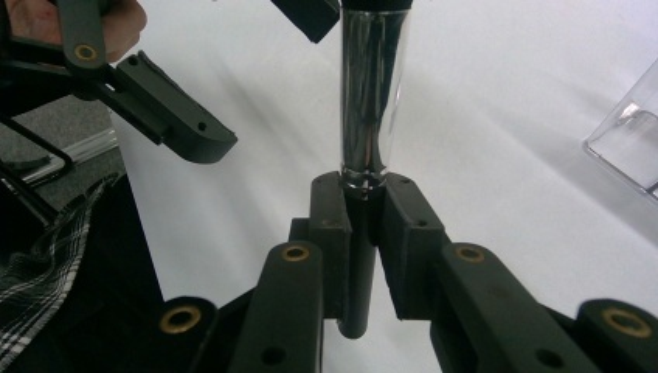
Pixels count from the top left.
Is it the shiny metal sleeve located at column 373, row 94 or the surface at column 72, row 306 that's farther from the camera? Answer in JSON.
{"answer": "surface at column 72, row 306"}

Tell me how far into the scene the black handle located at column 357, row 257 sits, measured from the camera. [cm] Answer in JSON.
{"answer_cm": 10.4}

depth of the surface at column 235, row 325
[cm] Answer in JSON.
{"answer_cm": 6.5}

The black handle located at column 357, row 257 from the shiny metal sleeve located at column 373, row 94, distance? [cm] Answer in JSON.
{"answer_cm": 5.0}

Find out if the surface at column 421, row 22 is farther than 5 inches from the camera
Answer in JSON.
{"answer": true}

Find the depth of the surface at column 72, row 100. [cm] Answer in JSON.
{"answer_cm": 126.8}

